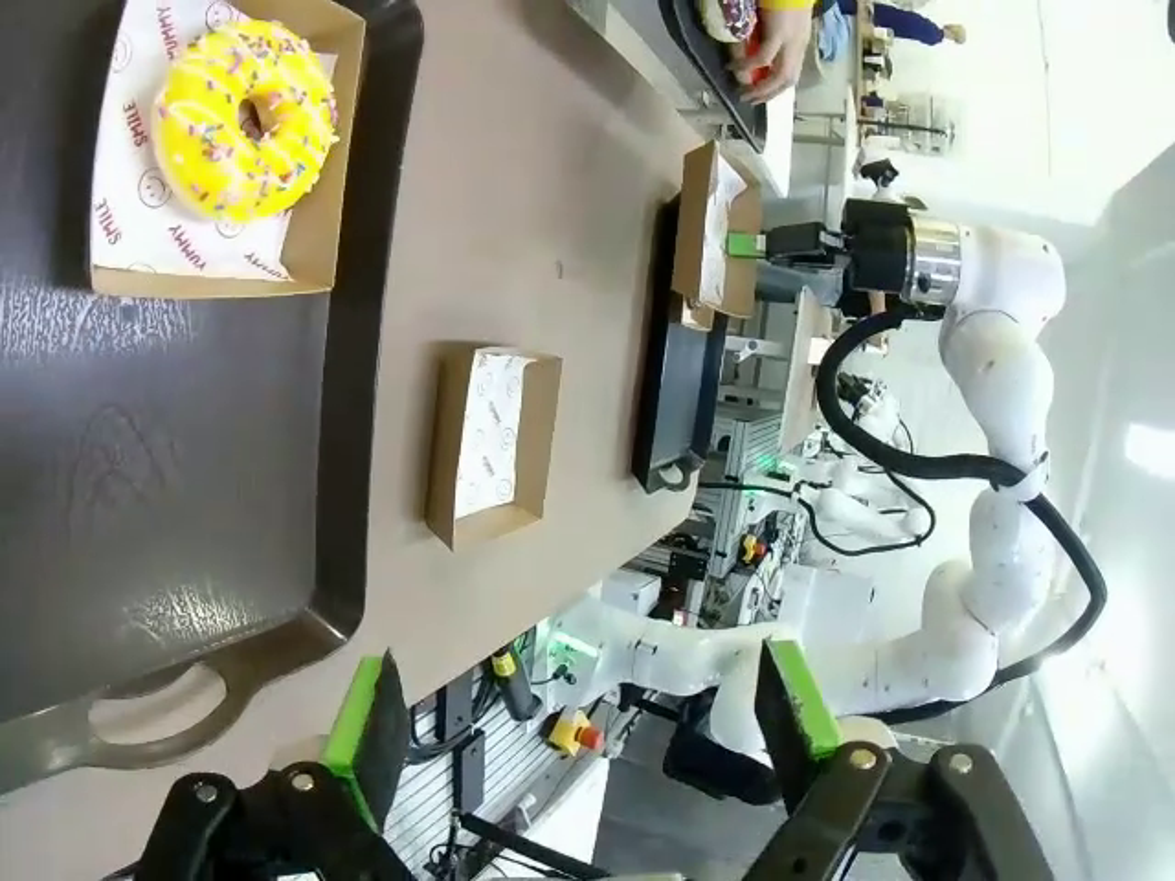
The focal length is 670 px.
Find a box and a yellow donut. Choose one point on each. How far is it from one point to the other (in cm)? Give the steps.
Box: at (454, 496), depth ≈ 45.8 cm
Yellow donut: at (239, 175), depth ≈ 23.4 cm
Offset in the image plane ≈ 15.6 cm
Depth offset = 45.8 − 23.4 = 22.4 cm
Distance = √(offset in the image plane² + depth offset²) = √(15.6² + 22.4²) = 27.3 cm
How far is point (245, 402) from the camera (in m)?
0.307
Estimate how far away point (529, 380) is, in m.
0.561
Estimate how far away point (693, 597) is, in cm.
265.0
